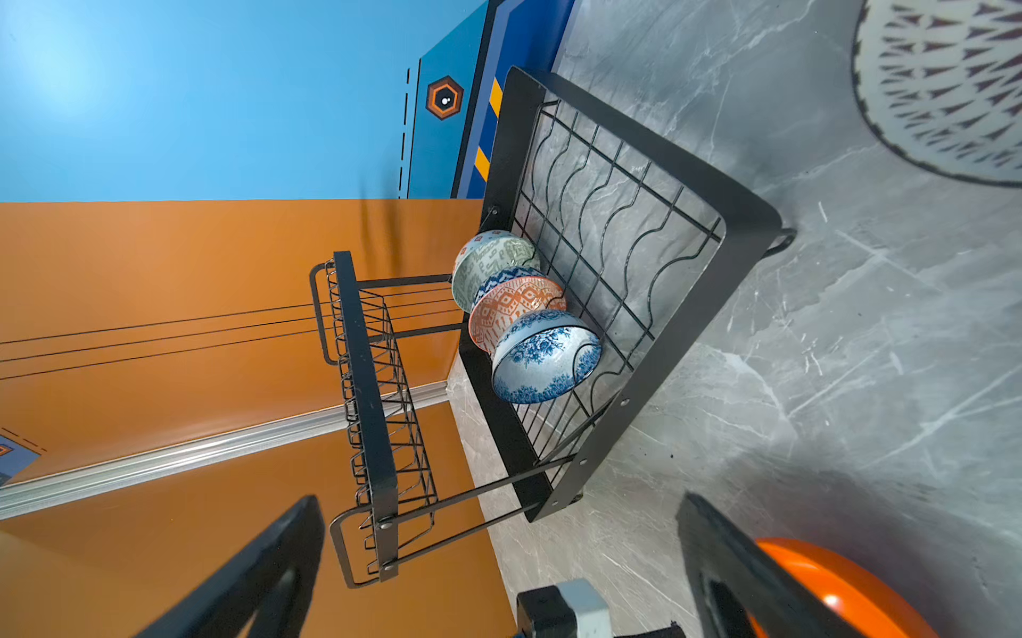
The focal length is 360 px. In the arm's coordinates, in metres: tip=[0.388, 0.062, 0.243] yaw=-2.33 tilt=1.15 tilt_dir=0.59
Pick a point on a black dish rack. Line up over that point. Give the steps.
Black dish rack: at (683, 209)
Where the gripper would land: (888, 359)
Offset right in the image ≈ -0.119 m
Offset up in the image ≈ 0.070 m
Image right, in the arm's axes = (cos(yaw), sin(yaw)) = (cos(-2.33), sin(-2.33)) = (-0.688, -0.725)
Image up, in the arm's axes = (-sin(yaw), cos(yaw)) = (0.725, -0.688)
Move = offset right * image right + offset up * image up = -0.119 * (-0.688, -0.725) + 0.070 * (0.725, -0.688) = (0.133, 0.038) m
New position = tip + move = (0.388, 0.062) + (0.133, 0.038) = (0.521, 0.100) m
Distance to move = sqrt(0.133^2 + 0.038^2) = 0.138 m
Lined up to begin with (within 0.02 m)? 0.138 >= 0.02, so no
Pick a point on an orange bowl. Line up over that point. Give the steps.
Orange bowl: at (849, 590)
Where the gripper would land: (888, 359)
Offset right in the image ≈ 0.024 m (measured parallel to the ground, though from here the point appears left of the landing spot)
Offset up in the image ≈ -0.093 m
Image right, in the arm's axes = (cos(yaw), sin(yaw)) = (cos(-2.33), sin(-2.33)) = (-0.688, -0.725)
Image up, in the arm's axes = (-sin(yaw), cos(yaw)) = (0.725, -0.688)
Move = offset right * image right + offset up * image up = 0.024 * (-0.688, -0.725) + (-0.093) * (0.725, -0.688) = (-0.084, 0.047) m
New position = tip + move = (0.388, 0.062) + (-0.084, 0.047) = (0.304, 0.109) m
Distance to move = sqrt((-0.084)^2 + 0.047^2) = 0.096 m
Lined up to begin with (within 0.02 m)? 0.096 >= 0.02, so no
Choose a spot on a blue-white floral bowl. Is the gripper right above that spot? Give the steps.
Blue-white floral bowl: at (548, 351)
Where the gripper would land: (888, 359)
Offset right in the image ≈ -0.237 m
Offset up in the image ≈ -0.072 m (measured parallel to the ground, though from here the point appears above the landing spot)
Image right, in the arm's axes = (cos(yaw), sin(yaw)) = (cos(-2.33), sin(-2.33)) = (-0.688, -0.725)
Image up, in the arm's axes = (-sin(yaw), cos(yaw)) = (0.725, -0.688)
Move = offset right * image right + offset up * image up = -0.237 * (-0.688, -0.725) + (-0.072) * (0.725, -0.688) = (0.111, 0.221) m
New position = tip + move = (0.388, 0.062) + (0.111, 0.221) = (0.499, 0.283) m
Distance to move = sqrt(0.111^2 + 0.221^2) = 0.247 m
Lined up (within 0.02 m)? 0.247 >= 0.02, so no
